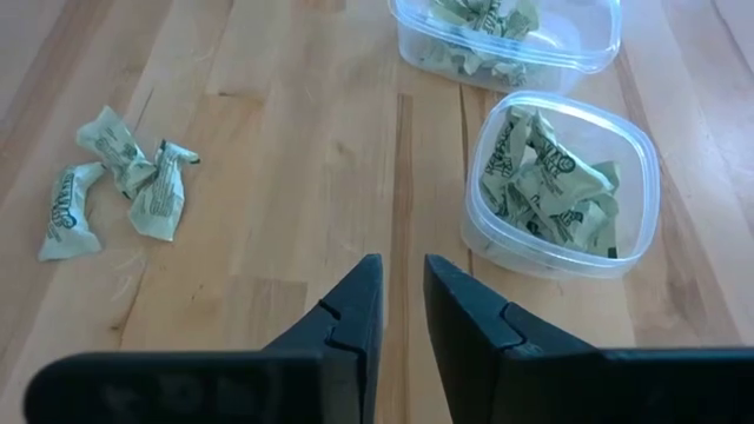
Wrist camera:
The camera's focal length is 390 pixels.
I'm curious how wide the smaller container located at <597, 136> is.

I'd put it at 8.5 cm.

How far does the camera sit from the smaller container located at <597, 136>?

I'd say 19.2 cm.

